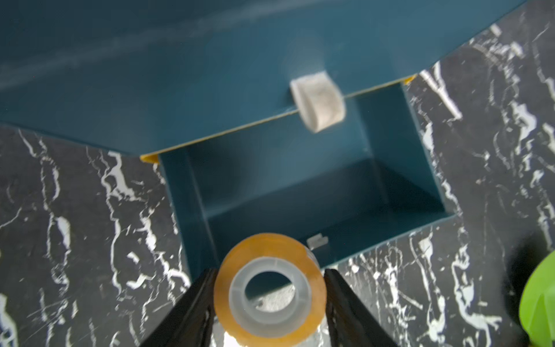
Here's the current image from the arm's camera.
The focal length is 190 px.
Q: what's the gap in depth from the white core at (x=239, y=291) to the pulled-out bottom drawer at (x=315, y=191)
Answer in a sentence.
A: It's 108 millimetres deeper.
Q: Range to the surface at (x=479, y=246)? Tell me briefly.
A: Depth: 207 millimetres.
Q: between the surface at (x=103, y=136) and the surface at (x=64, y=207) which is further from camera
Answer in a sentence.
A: The more distant is the surface at (x=64, y=207).
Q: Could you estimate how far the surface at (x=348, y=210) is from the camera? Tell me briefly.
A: Close to 195 millimetres.
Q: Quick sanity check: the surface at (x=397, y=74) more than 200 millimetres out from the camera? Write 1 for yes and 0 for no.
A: 0
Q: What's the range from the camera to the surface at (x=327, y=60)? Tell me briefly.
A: Approximately 68 millimetres.
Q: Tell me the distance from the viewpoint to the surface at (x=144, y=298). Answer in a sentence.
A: The depth is 173 millimetres.
